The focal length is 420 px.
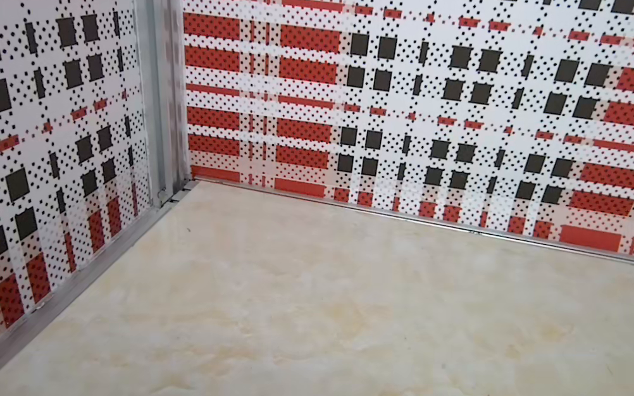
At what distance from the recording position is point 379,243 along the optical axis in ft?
1.52

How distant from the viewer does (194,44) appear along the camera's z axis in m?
0.52

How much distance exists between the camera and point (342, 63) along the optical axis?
1.637 ft

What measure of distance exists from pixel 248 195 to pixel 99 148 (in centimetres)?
17.3

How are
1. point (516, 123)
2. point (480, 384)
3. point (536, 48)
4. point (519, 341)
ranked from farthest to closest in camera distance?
point (516, 123) → point (536, 48) → point (519, 341) → point (480, 384)

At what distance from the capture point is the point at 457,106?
498mm

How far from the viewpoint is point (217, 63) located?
52.2cm

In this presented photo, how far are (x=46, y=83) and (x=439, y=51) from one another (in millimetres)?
393

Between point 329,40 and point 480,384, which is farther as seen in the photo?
point 329,40

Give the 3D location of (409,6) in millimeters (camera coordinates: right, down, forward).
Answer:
(100, -195, 461)

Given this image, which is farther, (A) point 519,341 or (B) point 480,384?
(A) point 519,341

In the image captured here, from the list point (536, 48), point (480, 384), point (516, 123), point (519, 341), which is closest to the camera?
point (480, 384)

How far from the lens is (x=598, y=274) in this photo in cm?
44.2

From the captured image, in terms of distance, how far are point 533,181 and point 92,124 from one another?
503 mm

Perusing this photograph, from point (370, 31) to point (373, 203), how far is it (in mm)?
204

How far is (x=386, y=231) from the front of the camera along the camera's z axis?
0.48 meters

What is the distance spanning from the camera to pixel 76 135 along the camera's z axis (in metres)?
0.41

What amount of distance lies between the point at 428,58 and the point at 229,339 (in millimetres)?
351

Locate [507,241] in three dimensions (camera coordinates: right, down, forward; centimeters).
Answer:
(21.4, 4.5, 48.1)

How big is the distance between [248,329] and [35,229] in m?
0.22

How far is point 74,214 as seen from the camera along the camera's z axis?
43.1 centimetres

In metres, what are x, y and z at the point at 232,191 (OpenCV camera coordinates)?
(-0.103, -0.008, 0.522)

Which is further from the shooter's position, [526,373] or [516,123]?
[516,123]
